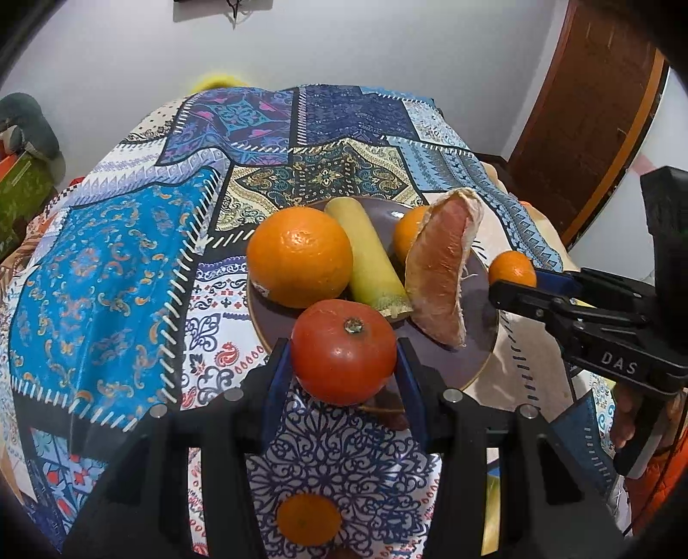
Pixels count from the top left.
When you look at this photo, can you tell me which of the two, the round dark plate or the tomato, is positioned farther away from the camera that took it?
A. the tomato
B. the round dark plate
B. the round dark plate
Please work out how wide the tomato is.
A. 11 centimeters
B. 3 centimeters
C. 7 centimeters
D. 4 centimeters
D. 4 centimeters
